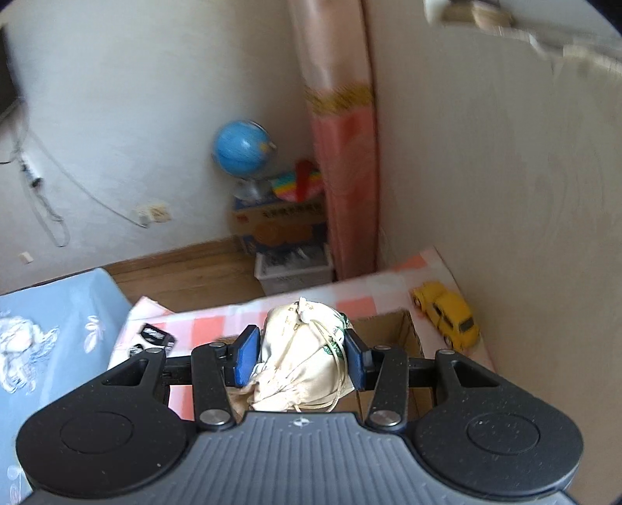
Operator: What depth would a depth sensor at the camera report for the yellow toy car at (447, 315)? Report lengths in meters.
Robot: I'd say 0.331m.
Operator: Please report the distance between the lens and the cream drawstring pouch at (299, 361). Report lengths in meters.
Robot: Estimated at 0.123m.
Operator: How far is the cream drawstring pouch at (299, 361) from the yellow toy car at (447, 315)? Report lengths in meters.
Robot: That's roughly 0.279m.
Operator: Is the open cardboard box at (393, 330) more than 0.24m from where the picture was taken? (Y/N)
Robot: Y.
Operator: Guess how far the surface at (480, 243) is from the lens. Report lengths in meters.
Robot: It's 0.321m away.
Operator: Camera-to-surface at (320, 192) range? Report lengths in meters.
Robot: Somewhere near 0.950m.
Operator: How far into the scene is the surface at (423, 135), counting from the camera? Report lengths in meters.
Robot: The depth is 0.421m.
